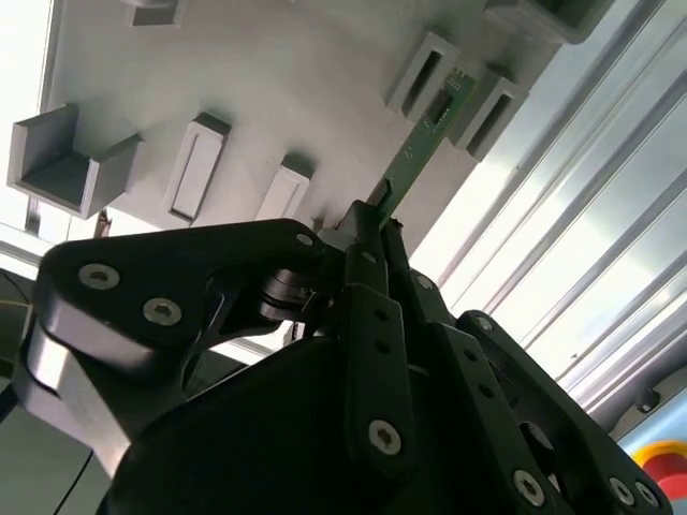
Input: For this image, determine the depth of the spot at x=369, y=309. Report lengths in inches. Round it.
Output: ~4 inches
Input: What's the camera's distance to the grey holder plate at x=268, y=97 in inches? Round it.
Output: ~8 inches
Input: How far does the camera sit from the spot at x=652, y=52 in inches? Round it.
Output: ~8 inches
